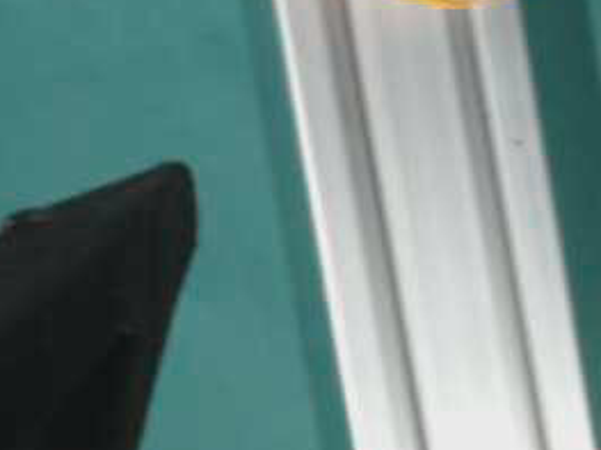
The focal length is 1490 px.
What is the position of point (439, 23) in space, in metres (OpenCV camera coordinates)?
(0.034, -0.049, 0.357)

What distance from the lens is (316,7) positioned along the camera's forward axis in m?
0.357

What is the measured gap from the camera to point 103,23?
1.262 ft

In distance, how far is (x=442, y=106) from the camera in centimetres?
36.0

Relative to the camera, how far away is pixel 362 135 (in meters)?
0.363

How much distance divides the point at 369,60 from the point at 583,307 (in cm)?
9.2

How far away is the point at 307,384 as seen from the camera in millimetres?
395

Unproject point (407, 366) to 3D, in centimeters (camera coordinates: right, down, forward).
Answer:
(2.7, 3.5, 37.1)

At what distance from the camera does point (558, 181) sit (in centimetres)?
38.7

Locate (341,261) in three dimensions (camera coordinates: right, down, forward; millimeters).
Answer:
(10, 9, 368)

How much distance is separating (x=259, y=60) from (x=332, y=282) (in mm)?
62

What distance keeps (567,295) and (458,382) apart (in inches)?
1.37

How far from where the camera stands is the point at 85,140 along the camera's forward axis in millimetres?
388

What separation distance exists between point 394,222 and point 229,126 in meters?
0.053

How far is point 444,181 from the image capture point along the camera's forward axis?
36.3 centimetres

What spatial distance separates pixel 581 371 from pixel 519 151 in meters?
0.058

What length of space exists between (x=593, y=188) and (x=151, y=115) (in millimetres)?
117

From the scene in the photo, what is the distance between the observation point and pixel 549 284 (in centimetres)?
36.6
